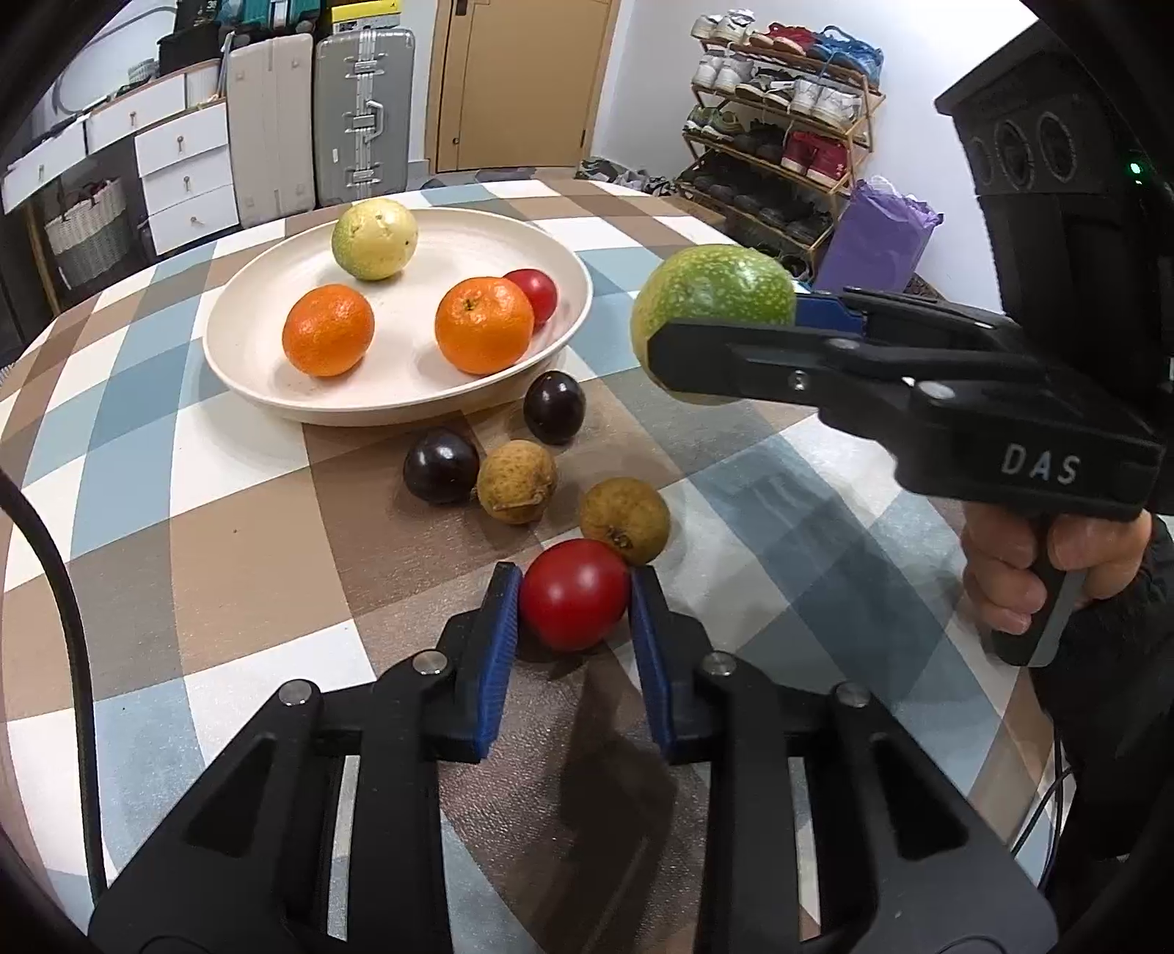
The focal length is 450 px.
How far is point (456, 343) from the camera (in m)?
0.197
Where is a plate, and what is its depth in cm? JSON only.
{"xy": [243, 366], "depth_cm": 18.9}
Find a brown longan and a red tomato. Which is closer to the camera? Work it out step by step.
Brown longan: at (624, 519), depth ≈ 14.6 cm
Red tomato: at (574, 594), depth ≈ 11.3 cm
Depths: 11.3 < 14.6
Closer to the camera: red tomato
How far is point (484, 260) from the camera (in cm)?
28.7
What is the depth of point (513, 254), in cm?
29.0
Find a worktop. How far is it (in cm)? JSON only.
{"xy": [243, 514], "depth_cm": 15.0}
